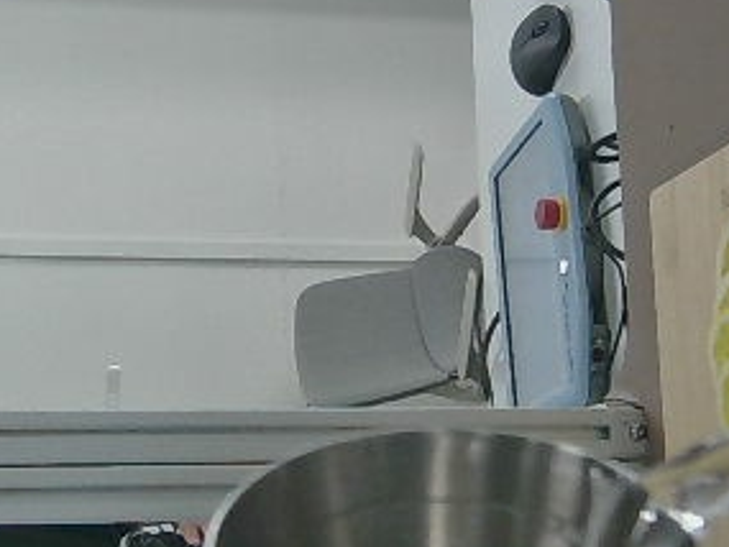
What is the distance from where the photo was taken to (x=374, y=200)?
9.065 ft

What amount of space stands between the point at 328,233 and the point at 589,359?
5.660ft

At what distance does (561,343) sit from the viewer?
1.09m

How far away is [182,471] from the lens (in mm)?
650

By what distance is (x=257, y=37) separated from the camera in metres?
2.80

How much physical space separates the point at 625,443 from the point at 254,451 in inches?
8.41

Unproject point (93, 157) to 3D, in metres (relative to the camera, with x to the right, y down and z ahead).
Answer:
(-0.612, -0.263, 2.678)

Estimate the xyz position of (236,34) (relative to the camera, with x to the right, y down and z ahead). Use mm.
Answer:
(-301, -562, 2795)

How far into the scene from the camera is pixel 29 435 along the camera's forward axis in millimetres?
641

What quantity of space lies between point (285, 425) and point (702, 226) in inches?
9.75

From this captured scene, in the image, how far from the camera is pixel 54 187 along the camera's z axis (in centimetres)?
265.0

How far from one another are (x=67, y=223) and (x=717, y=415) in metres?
2.23

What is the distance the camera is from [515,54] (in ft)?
4.01

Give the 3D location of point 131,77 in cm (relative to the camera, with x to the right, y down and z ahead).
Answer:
(-53.6, -45.0, 273.3)

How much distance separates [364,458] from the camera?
0.20 meters

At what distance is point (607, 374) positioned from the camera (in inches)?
40.94

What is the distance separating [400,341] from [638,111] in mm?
1572

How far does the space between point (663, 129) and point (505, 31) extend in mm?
701
